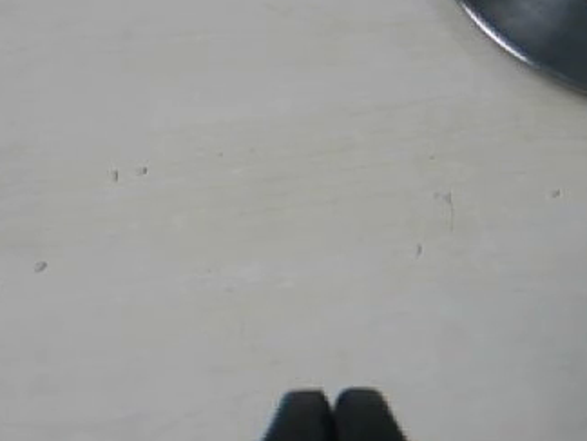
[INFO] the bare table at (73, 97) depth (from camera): 369 millimeters.
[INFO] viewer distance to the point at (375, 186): 371 millimeters.
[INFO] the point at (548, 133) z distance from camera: 392 millimeters.
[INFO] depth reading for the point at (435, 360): 344 millimeters.
